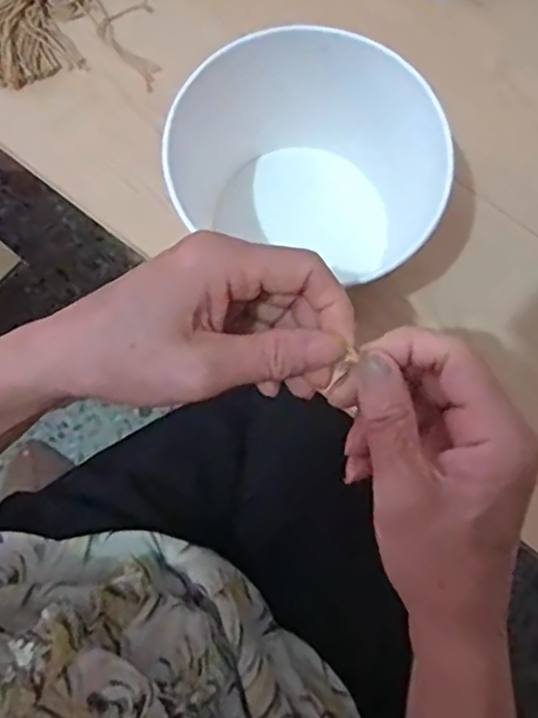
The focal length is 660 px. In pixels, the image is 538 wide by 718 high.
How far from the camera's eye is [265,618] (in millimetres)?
450

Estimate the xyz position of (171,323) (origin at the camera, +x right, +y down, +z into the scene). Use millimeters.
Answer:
(-40, -16, 278)

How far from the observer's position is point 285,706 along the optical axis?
0.412 meters

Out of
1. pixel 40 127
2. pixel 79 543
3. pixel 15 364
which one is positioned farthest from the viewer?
pixel 40 127

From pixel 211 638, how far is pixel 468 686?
7.00 inches

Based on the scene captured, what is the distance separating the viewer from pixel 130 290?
0.282 meters

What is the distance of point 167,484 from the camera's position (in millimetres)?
529

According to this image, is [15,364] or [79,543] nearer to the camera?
[15,364]

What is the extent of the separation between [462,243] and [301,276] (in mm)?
236

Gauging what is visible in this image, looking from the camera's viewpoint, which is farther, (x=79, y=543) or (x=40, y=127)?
(x=40, y=127)

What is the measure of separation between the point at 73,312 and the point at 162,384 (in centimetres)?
5.0

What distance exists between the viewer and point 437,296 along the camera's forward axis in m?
0.486

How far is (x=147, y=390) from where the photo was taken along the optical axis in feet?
0.938

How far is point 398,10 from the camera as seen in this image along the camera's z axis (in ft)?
1.733

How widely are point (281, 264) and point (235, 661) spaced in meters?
0.245

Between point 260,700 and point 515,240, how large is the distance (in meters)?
0.350

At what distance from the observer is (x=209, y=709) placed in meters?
0.403

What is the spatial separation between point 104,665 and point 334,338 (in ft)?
0.681

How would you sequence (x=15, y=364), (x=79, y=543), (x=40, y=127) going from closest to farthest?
1. (x=15, y=364)
2. (x=79, y=543)
3. (x=40, y=127)

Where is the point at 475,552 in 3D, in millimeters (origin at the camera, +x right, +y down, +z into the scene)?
(81, 74, 269)

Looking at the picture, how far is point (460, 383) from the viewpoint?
284 mm

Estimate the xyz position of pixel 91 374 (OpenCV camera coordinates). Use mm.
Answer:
(-73, 5, 282)
